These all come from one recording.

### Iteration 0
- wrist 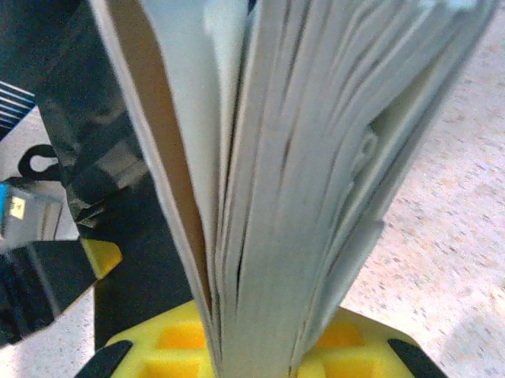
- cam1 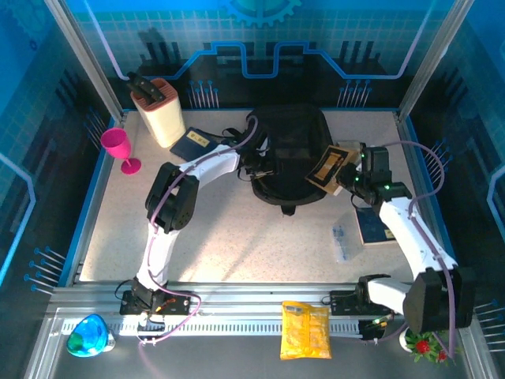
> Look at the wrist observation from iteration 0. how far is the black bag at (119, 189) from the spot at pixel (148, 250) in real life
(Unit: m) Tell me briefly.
About 0.078 m.
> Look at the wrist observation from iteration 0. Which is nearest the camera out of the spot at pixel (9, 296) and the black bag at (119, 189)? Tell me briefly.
The spot at pixel (9, 296) is in front.

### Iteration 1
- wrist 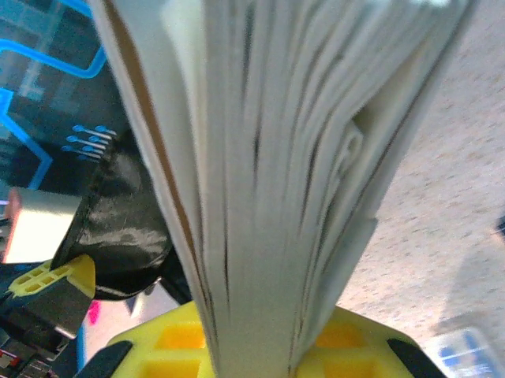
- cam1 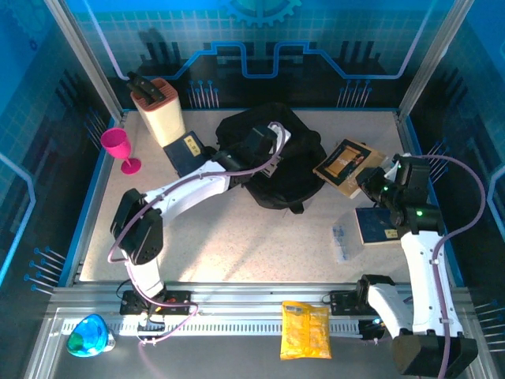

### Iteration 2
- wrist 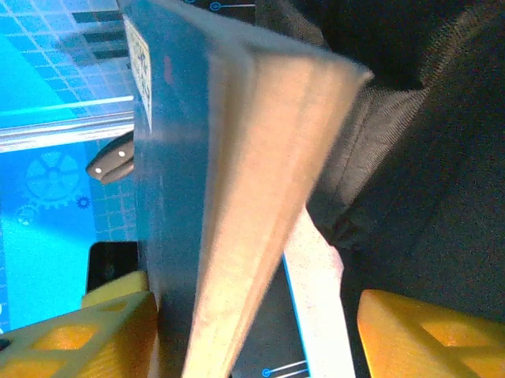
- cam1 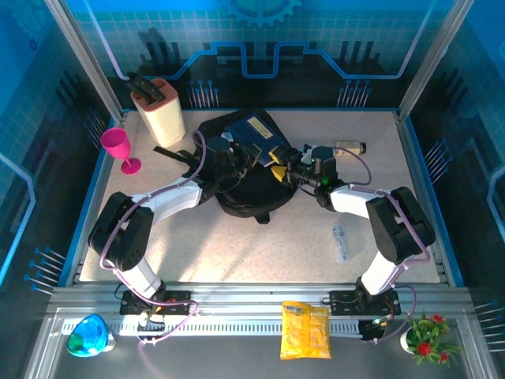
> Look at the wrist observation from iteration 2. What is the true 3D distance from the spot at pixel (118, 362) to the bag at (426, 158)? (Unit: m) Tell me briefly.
Straight line: 0.147 m.
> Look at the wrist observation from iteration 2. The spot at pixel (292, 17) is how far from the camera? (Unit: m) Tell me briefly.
It's about 0.166 m away.
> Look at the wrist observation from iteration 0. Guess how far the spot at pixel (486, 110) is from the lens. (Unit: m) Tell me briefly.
The depth is 0.203 m.
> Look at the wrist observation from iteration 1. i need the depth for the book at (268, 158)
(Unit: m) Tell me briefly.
0.049 m or so.
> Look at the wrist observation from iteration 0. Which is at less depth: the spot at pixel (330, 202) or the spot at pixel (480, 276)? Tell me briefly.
The spot at pixel (330, 202) is closer to the camera.
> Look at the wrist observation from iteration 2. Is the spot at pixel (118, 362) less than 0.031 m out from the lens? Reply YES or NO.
NO.
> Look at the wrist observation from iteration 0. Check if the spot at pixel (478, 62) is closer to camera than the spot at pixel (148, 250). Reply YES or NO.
YES.
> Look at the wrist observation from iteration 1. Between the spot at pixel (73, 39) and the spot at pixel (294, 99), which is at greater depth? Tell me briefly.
It would be the spot at pixel (73, 39).
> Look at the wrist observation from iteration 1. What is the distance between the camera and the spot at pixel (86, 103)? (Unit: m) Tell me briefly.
The depth is 0.610 m.
